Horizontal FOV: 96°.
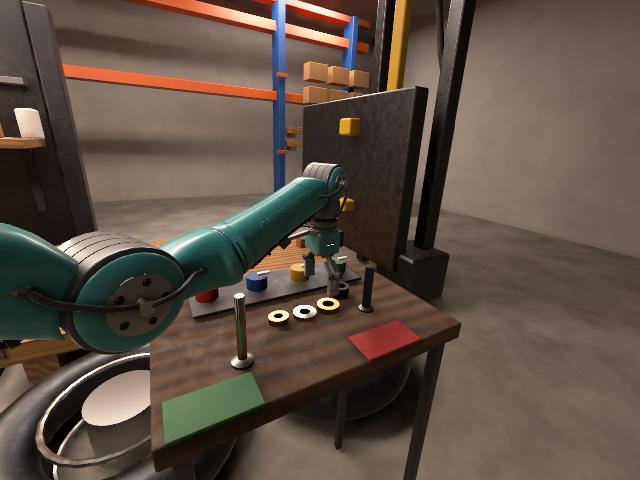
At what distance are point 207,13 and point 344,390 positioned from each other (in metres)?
5.09

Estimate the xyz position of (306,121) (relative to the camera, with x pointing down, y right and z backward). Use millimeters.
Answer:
(-1267, -144, -3077)

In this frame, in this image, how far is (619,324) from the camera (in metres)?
2.13

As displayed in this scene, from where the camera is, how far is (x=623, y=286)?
9.008ft

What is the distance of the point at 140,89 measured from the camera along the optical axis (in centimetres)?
508.3

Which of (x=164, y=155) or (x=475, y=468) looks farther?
(x=164, y=155)

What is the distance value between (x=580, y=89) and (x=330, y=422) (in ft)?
16.62

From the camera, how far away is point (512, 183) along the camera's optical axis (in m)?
4.66

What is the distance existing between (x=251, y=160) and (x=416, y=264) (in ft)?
17.14

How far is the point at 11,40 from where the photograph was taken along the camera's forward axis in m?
2.39

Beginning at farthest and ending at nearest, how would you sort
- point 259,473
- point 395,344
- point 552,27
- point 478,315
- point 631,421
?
point 552,27
point 478,315
point 631,421
point 259,473
point 395,344

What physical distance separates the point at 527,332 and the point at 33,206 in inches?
171.76

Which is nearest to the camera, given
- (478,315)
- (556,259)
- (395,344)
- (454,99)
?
(395,344)

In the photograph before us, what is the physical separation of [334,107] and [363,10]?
4350mm

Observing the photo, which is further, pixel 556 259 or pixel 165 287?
pixel 556 259

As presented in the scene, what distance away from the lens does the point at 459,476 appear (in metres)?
1.10

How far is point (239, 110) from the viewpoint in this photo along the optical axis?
5.98m

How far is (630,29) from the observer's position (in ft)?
11.00

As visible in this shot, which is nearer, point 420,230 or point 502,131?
point 420,230

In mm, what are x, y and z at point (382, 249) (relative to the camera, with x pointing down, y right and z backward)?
(75, 493, -2271)

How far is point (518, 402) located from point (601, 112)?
13.726 ft

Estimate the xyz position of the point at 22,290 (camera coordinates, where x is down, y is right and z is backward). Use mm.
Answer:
(37, -217, -210)

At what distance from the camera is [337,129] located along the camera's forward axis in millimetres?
2599
